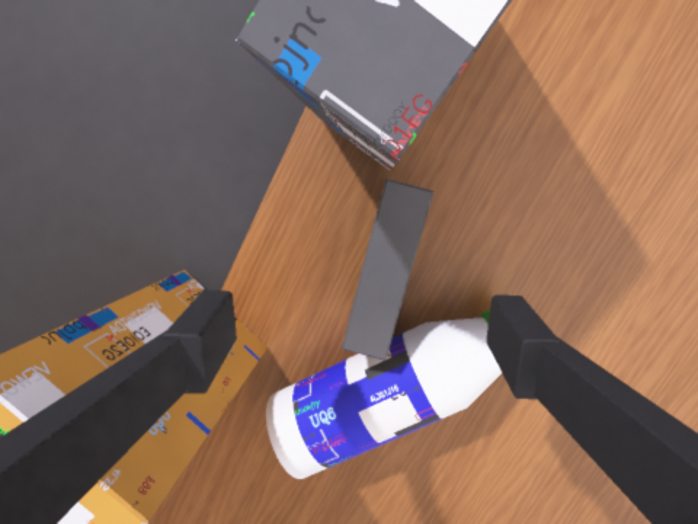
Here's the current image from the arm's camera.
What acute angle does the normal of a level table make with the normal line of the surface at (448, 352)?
41°

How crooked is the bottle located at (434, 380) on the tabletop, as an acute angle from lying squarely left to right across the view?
28°

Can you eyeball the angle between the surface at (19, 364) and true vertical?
0°

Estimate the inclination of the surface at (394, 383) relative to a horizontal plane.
29°

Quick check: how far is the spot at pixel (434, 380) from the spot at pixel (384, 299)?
5 cm

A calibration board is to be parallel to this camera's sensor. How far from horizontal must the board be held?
12°

